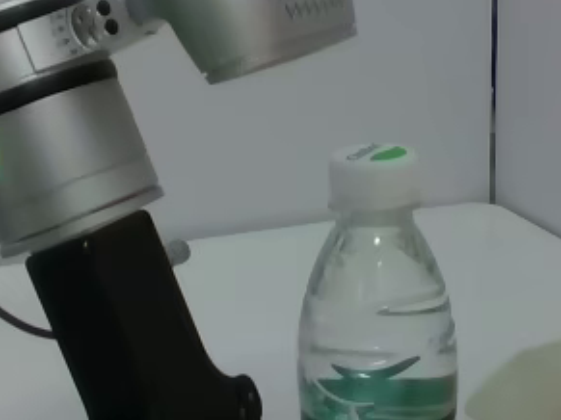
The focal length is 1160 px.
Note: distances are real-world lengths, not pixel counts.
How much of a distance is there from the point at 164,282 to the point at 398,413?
102 mm

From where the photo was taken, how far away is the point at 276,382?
64.9 cm

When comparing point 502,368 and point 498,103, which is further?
point 498,103

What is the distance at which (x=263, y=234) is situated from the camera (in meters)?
0.900

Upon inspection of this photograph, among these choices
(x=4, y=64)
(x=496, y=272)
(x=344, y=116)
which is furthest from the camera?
(x=344, y=116)

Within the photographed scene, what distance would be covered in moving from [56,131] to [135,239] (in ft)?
0.141

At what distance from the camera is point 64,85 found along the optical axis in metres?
0.346

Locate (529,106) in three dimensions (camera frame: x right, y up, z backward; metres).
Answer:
(0.190, 0.079, -0.887)

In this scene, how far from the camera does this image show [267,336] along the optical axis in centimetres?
71.1

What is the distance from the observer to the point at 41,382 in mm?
661

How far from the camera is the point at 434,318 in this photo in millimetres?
415

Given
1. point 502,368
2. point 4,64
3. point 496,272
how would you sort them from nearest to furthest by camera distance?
point 4,64
point 502,368
point 496,272

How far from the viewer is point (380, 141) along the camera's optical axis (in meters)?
0.921

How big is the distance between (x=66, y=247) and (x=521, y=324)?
0.418 m

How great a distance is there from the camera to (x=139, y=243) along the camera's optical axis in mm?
366

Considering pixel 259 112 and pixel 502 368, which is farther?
pixel 259 112

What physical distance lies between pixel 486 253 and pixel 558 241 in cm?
6.0

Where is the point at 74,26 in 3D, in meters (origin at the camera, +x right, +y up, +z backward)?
(-0.061, 0.055, -0.349)

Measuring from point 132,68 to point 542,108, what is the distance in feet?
1.001

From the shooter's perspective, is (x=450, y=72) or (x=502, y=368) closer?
(x=502, y=368)

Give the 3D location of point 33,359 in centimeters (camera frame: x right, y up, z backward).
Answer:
(-14.5, -8.8, -69.4)

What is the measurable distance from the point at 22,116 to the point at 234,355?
1.192ft

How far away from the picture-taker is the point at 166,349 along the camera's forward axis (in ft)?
1.203
